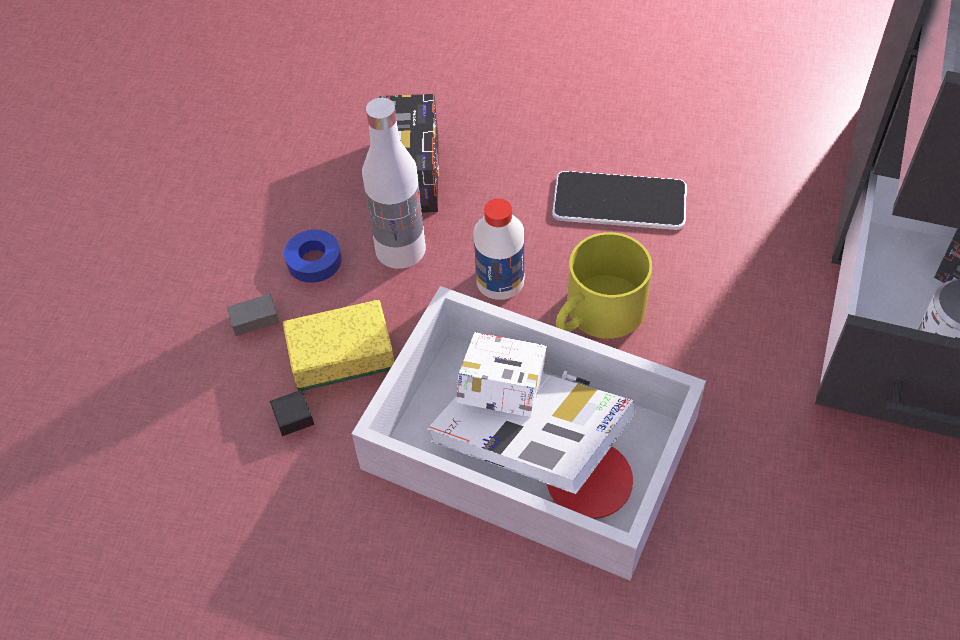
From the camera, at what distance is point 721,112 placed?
1.476m

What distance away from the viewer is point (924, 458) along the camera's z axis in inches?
46.43

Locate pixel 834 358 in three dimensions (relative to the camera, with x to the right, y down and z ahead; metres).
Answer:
(0.354, 0.038, 1.140)

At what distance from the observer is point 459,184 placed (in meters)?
1.419

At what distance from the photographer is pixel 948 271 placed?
4.196ft

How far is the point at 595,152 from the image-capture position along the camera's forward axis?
1.443 meters

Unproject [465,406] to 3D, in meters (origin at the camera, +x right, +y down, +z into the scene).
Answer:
(-0.015, 0.090, 1.189)

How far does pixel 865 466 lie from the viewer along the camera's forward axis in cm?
117.6

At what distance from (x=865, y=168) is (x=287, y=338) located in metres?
0.642

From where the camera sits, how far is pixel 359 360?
1.232 meters

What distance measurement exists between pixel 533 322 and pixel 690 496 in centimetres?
24.1

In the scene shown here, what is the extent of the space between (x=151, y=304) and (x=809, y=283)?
762mm

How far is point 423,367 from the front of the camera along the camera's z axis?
1237 millimetres

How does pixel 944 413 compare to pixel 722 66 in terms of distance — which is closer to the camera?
pixel 944 413

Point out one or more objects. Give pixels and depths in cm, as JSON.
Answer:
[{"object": "book", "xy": [541, 438], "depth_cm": 113.1}]

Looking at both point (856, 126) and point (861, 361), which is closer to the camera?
point (861, 361)

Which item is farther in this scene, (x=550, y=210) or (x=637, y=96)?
(x=637, y=96)

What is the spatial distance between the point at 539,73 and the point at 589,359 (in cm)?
50.1
